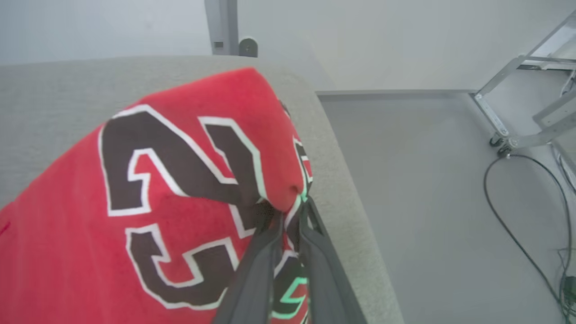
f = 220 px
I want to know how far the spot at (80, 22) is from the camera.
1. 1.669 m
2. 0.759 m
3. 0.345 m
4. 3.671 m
3
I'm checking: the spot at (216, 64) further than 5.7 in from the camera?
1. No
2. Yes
2
